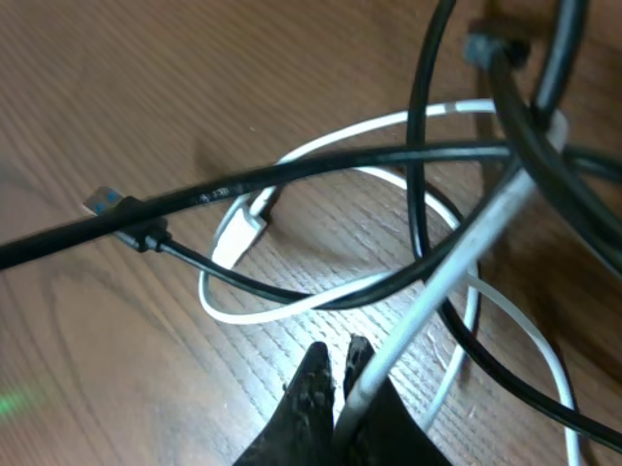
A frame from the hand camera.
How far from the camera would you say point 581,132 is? Close to 4.6 inches.
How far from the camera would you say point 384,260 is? Close to 5.7 inches.
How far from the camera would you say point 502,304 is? Close to 5.0 inches.
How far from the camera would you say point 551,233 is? Close to 4.7 inches.
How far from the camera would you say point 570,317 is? Close to 4.7 inches.
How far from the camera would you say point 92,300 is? Close to 8.5 inches.
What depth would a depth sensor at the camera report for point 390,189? Somewhere near 5.6 inches.
